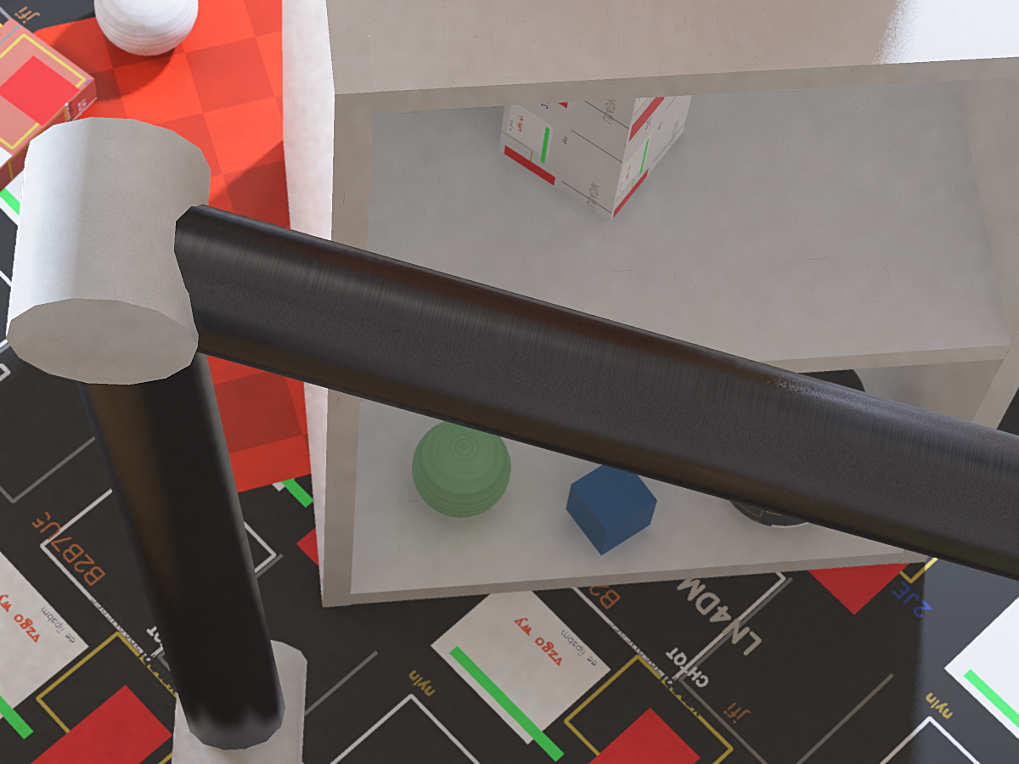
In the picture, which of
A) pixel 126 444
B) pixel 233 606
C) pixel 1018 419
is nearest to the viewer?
pixel 126 444

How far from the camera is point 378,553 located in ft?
5.156

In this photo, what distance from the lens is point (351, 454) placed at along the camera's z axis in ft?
4.554

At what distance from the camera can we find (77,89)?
5.523 feet

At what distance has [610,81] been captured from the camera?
109.6 centimetres

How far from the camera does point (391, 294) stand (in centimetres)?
91.6

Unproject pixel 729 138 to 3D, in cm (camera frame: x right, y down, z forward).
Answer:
(11.2, -12.4, 139.9)

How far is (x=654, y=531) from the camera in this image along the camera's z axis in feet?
5.215

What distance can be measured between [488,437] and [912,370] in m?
0.242

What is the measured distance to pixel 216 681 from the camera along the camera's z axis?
123.4 centimetres

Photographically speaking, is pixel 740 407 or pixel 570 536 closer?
pixel 740 407

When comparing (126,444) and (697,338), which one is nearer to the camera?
(126,444)

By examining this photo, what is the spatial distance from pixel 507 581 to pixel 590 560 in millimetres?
50

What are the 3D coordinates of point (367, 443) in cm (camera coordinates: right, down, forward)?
(-8.3, 3.6, 160.2)

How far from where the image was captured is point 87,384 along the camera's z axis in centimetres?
97.6

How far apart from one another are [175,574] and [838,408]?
31.9cm

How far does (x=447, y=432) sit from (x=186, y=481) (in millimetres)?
511

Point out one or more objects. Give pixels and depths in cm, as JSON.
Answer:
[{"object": "ball", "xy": [460, 469], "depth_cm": 153.9}]
